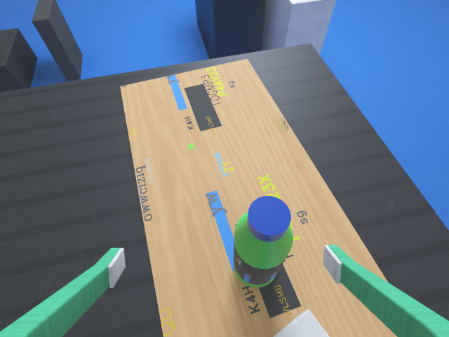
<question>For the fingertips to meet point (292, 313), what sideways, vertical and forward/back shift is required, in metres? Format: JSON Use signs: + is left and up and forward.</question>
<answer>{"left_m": -0.07, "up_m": -0.12, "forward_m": 0.10}</answer>
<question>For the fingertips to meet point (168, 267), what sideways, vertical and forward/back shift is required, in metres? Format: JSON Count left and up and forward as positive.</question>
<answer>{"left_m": 0.06, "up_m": -0.09, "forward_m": 0.13}</answer>
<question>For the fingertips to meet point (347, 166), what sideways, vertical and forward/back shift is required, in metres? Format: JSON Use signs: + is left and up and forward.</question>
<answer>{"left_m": -0.17, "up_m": 0.00, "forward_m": 0.22}</answer>
